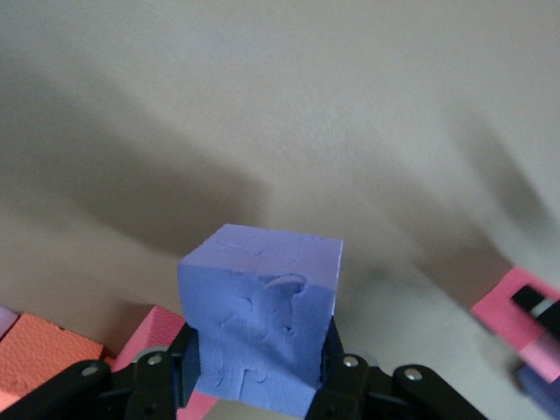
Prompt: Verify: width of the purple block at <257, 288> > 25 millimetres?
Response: yes

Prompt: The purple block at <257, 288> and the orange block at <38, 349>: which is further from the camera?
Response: orange block

